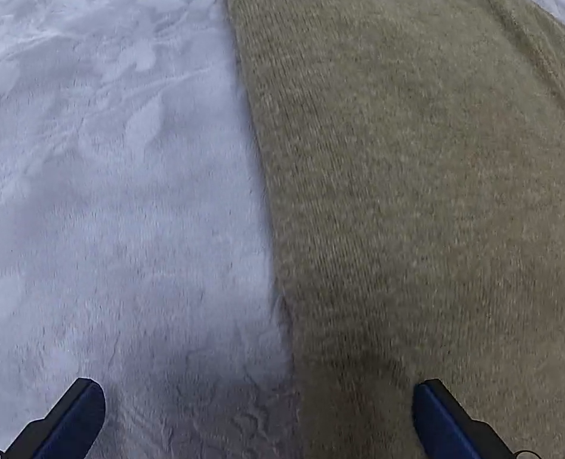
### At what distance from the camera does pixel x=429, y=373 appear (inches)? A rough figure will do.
4

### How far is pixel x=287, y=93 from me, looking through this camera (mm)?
131

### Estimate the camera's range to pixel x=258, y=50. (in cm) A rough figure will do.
14

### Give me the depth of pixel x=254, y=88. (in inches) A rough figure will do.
5

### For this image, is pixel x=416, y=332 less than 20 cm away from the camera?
Yep.

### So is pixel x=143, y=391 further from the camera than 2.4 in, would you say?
Yep.

